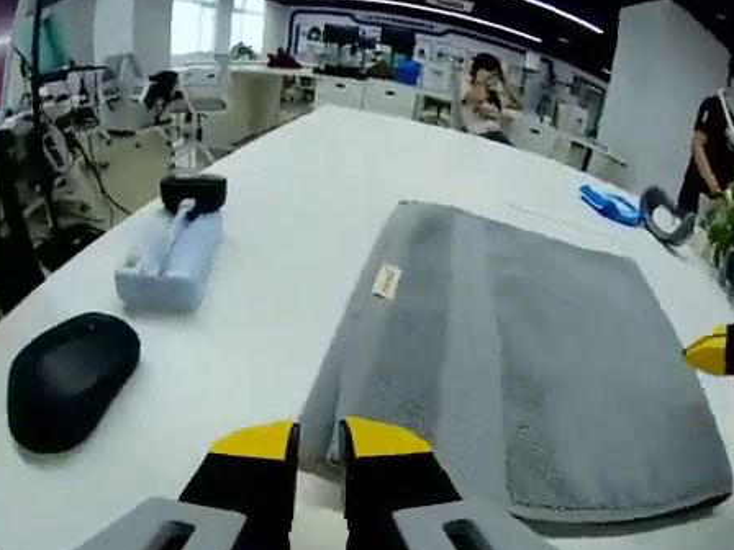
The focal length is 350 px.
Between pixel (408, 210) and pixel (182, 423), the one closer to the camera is pixel (182, 423).
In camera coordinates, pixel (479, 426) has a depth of 18.5 cm.
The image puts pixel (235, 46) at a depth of 451.7 cm.
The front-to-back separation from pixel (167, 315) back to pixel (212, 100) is 214.5 cm.
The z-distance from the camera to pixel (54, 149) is 117.9 cm.
